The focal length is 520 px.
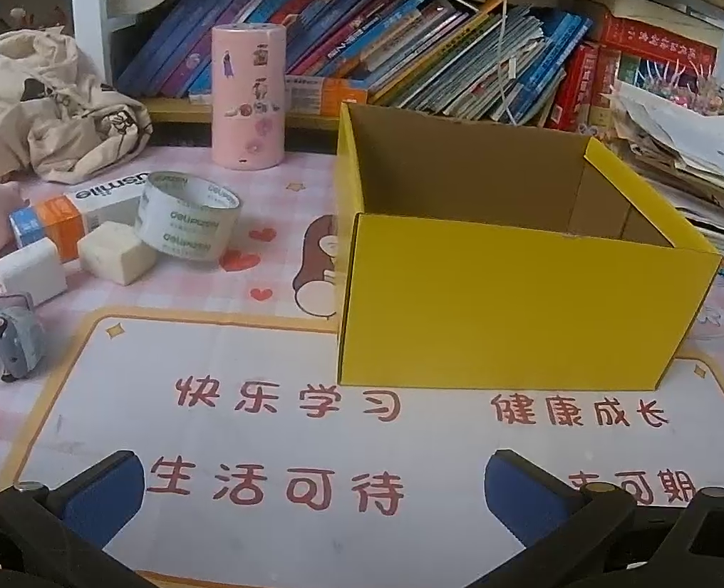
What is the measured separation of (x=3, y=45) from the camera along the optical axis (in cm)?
51.4

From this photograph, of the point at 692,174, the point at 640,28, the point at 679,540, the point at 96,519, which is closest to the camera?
the point at 679,540

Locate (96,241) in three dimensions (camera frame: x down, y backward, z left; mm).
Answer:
(-44, -385, 209)

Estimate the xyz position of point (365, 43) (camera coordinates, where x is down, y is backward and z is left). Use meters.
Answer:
(-0.334, -0.656, -0.011)

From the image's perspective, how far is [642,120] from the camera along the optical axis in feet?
1.696

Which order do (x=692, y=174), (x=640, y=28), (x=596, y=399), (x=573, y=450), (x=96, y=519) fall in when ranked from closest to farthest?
(x=96, y=519), (x=573, y=450), (x=596, y=399), (x=692, y=174), (x=640, y=28)

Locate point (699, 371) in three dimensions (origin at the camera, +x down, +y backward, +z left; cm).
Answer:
(6.0, -38.1, -28.7)

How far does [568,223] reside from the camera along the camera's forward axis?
1.657ft

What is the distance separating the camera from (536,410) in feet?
1.081

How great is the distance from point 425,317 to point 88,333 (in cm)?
23.2

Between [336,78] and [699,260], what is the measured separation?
0.523 m

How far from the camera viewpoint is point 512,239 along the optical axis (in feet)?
0.895

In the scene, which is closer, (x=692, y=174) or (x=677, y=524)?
(x=677, y=524)

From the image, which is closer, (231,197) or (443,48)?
(231,197)

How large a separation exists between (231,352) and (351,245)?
12.4 centimetres

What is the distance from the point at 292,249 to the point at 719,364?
396 mm

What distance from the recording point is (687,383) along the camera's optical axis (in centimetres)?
36.7

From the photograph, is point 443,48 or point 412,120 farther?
point 443,48

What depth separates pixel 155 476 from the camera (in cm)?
25.7

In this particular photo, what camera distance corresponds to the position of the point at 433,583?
0.745 feet

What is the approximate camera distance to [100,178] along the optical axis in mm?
553

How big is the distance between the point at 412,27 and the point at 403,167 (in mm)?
302

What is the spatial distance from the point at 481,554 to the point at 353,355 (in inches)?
5.39
